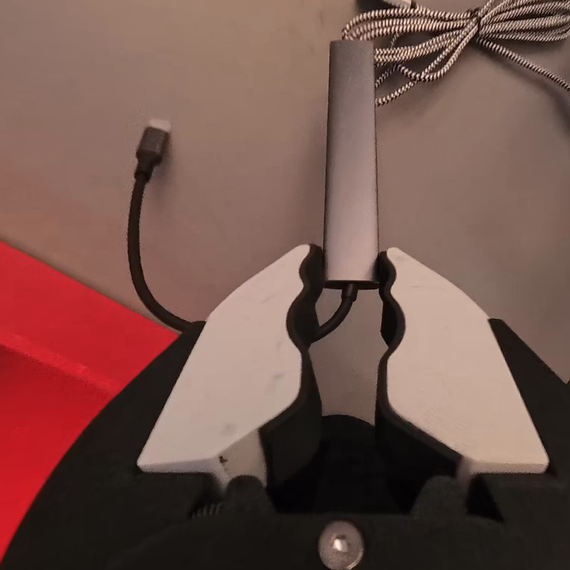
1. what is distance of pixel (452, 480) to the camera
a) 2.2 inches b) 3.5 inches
a
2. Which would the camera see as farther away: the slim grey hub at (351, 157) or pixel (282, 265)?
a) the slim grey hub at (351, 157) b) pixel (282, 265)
a
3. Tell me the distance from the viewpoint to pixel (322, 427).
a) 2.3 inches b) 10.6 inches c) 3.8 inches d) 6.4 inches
b
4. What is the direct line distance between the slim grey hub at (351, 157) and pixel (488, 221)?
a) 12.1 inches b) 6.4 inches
b
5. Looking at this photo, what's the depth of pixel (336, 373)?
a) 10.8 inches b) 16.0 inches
a
